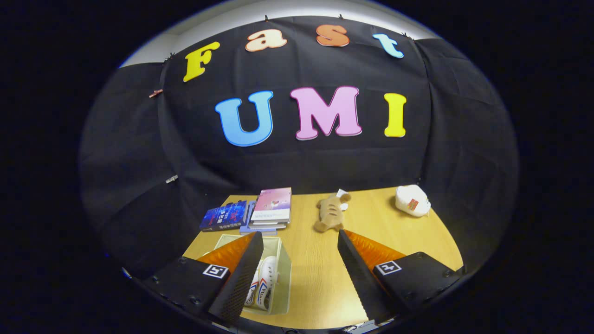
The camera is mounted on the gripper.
### how much farther is pixel (269, 166) compared to the plush toy at (330, 212)
27 centimetres

### Which of the box at (284, 269) and pixel (273, 89) is the camera farther from?
pixel (273, 89)

### Estimate the distance between the camera and pixel (321, 132).
77 centimetres

### In the actual world, the box at (284, 269) is how far from the plush toy at (330, 212)?
33 centimetres

### Pixel (424, 199) from pixel (321, 132), distance?
63 centimetres

### Determine whether pixel (424, 199) is positioned farther from the camera than pixel (184, 164).
no

### What is the distance between pixel (392, 174) and pixel (273, 89), measured point to point?
91 centimetres

### Please identify which of pixel (392, 174) and pixel (363, 206) is nearest the camera.
pixel (363, 206)

